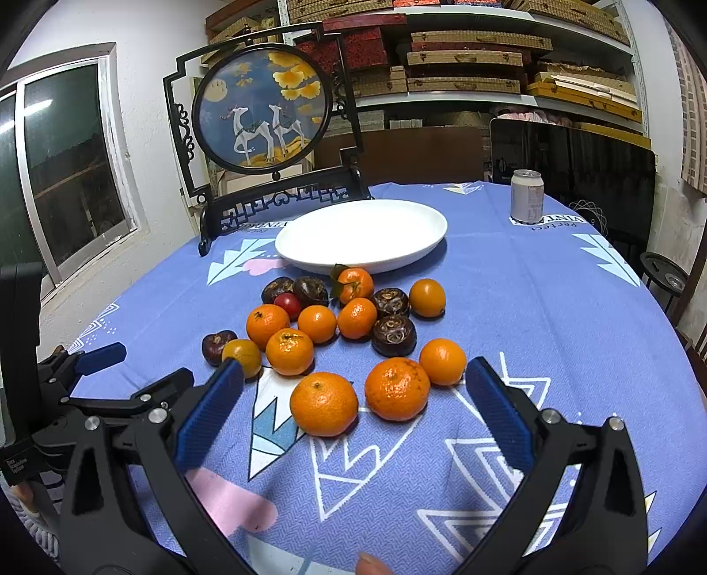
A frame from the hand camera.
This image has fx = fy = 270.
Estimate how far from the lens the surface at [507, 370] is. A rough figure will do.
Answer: about 18 cm
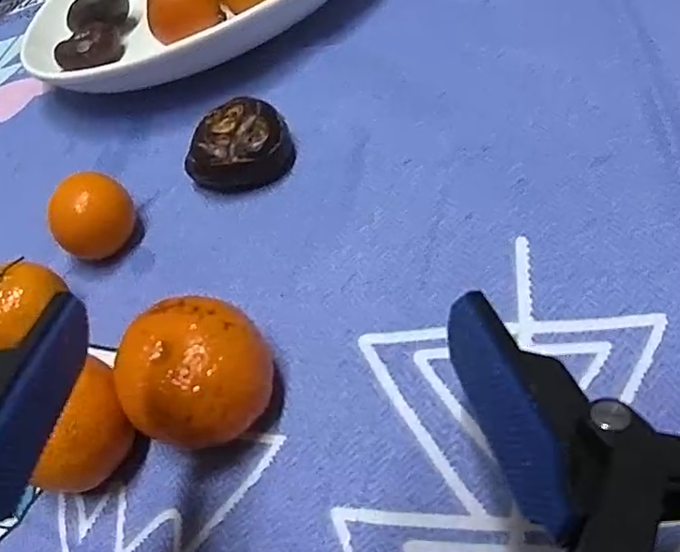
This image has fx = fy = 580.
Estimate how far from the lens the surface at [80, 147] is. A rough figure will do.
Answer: about 28 cm
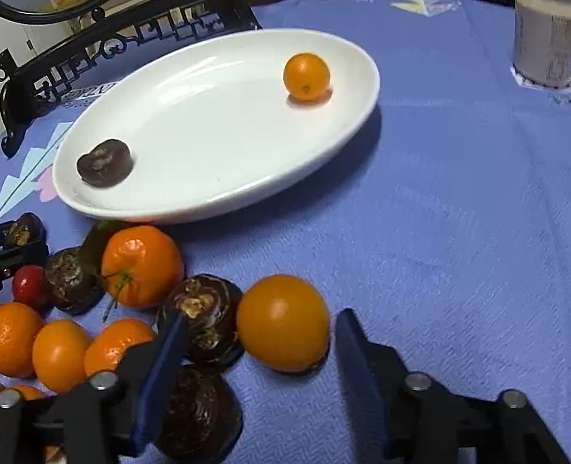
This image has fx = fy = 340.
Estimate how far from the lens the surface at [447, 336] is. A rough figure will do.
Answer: about 13 cm
